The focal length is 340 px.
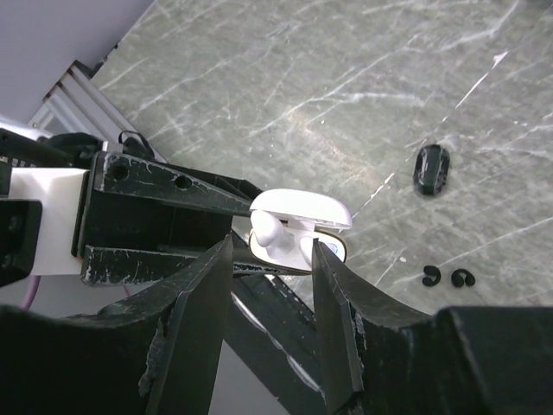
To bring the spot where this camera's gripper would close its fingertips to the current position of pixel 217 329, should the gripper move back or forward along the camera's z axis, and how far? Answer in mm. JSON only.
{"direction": "back", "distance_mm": 31}

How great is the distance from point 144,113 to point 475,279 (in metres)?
0.550

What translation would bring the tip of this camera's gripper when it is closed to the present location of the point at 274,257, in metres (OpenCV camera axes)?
(0.001, 0.009, 0.032)

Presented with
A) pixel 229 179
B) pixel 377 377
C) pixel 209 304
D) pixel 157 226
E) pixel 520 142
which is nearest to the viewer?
pixel 377 377

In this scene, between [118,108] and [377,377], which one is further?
[118,108]

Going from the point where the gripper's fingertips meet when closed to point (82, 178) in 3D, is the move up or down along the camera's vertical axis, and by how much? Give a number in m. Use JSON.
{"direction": "up", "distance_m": 0.034}

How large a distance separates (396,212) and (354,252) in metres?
0.076

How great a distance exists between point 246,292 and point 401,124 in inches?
12.51

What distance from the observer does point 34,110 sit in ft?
2.019

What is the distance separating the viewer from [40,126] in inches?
24.03

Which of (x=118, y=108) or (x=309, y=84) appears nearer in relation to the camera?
(x=309, y=84)

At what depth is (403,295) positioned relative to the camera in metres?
0.437

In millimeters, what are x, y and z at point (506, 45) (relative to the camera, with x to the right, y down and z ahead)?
(297, -213, 446)

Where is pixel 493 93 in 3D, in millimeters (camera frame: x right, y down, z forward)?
(277, -147, 442)

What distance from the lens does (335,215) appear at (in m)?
0.165

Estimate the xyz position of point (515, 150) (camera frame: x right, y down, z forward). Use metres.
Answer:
(0.296, -0.070, 0.428)

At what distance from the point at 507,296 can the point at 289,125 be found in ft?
1.188

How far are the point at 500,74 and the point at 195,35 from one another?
0.462 metres

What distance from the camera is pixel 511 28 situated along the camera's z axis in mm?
447

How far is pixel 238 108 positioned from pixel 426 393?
1.717 ft

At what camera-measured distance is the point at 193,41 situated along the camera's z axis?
562 mm

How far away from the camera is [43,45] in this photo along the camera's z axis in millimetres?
551

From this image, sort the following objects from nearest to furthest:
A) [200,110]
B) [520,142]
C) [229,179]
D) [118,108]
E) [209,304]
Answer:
1. [209,304]
2. [229,179]
3. [520,142]
4. [200,110]
5. [118,108]

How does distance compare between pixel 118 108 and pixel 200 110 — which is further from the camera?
pixel 118 108

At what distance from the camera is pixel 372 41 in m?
0.489

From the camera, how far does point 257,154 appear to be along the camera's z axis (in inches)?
20.06

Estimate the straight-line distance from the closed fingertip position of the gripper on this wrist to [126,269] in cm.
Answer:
8.8
